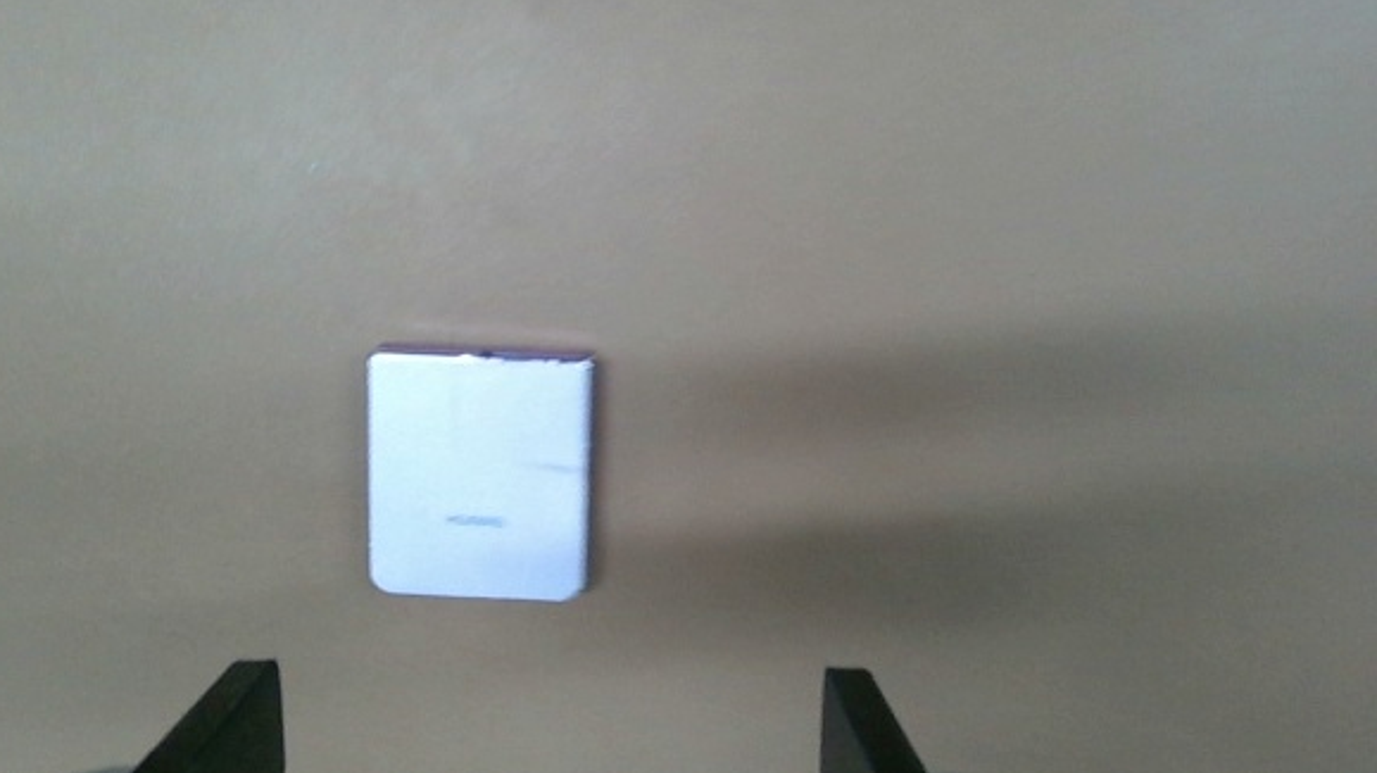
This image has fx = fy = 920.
Judging by the image, how wide do you think the phone is, in centimeters? No need to be exact. Write numbers in words.
eight centimetres
Please tell me the depth of the phone as seen from the camera. Report lengths in centimeters. No need to be exact. Write numbers in words.
thirty-two centimetres
